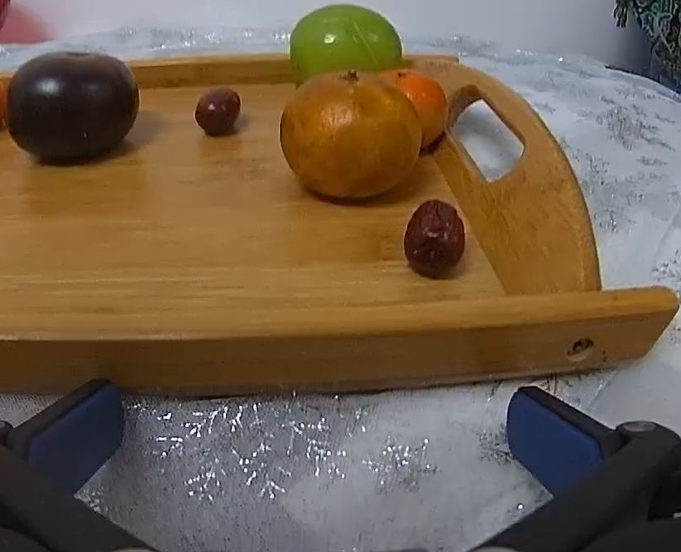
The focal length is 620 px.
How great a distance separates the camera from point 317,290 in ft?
0.64

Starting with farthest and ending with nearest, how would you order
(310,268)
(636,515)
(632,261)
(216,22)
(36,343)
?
(216,22)
(632,261)
(310,268)
(36,343)
(636,515)

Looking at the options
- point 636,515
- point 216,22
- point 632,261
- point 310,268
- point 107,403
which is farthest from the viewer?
point 216,22

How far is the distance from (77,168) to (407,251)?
16.0cm

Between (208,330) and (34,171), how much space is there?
0.546 feet

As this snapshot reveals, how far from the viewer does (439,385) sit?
17.1 cm

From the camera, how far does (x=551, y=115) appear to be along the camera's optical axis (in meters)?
0.37

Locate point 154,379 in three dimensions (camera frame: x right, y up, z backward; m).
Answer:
(-0.048, -0.027, -0.156)

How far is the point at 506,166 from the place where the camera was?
0.904ft

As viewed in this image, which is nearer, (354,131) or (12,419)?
(12,419)

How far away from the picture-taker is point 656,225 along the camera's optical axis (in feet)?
0.83

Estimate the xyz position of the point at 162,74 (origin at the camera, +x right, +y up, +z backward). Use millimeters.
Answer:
(-108, 121, -351)

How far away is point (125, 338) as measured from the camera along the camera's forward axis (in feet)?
0.48

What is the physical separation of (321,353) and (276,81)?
0.25 metres

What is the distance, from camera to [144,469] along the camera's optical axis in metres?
0.15

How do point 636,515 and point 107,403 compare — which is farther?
point 107,403

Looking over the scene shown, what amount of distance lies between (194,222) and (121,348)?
0.09 m

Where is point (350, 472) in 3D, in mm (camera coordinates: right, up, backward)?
(3, -49, -150)

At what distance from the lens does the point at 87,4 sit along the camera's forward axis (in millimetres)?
640

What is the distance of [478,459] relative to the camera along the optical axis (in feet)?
0.50

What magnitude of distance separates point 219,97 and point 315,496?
0.21 metres

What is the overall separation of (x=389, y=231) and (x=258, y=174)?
0.226 ft
